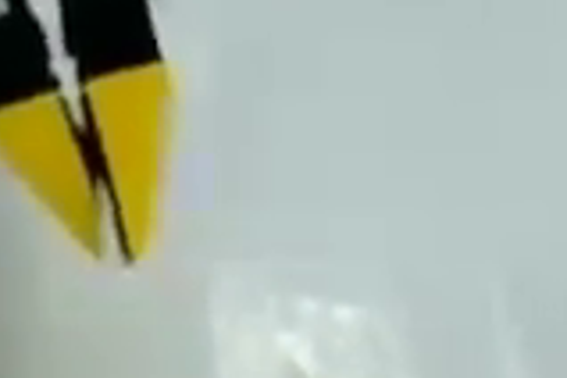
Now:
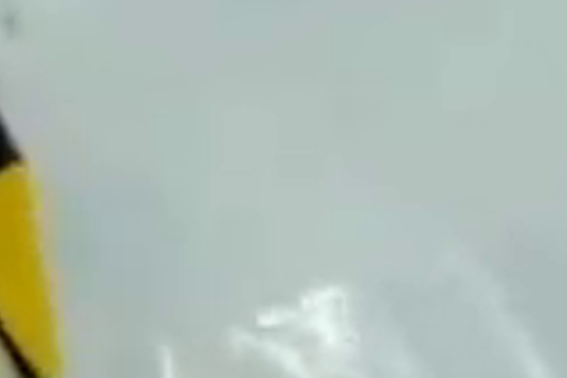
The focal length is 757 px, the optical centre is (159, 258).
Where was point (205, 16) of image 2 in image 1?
[297, 11]
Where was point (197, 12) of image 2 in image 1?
[291, 5]
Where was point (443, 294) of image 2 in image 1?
[454, 331]
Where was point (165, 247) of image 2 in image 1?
[210, 215]
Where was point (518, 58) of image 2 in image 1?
out of view
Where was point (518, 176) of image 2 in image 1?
[550, 245]
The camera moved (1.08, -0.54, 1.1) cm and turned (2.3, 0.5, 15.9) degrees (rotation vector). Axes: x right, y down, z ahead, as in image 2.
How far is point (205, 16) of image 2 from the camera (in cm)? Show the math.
Same point in image 1: (297, 11)
Lens distortion: too large to triangulate
Depth ≈ 41.7 cm
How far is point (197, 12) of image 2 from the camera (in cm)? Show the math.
Same point in image 1: (291, 5)
Lens distortion: too large to triangulate
Depth ≈ 42.1 cm
